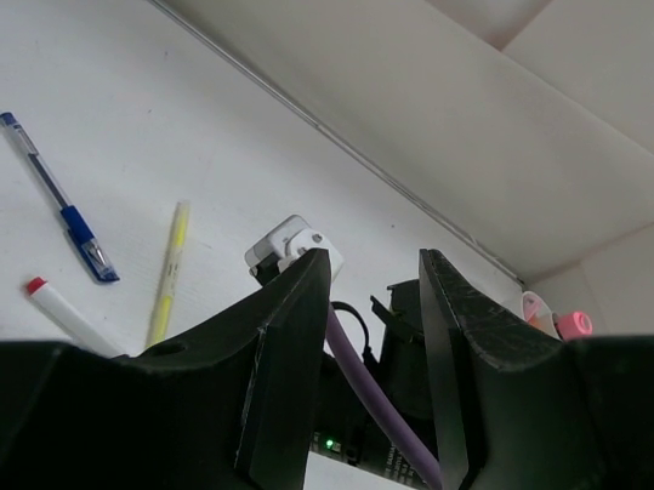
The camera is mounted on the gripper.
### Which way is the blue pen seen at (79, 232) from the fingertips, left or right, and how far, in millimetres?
223mm to the left

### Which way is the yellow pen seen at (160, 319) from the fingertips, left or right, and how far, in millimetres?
173mm to the left

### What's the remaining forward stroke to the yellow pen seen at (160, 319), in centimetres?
About 8cm

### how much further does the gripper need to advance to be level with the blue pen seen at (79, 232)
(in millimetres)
About 122mm

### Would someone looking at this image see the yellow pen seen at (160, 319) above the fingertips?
No

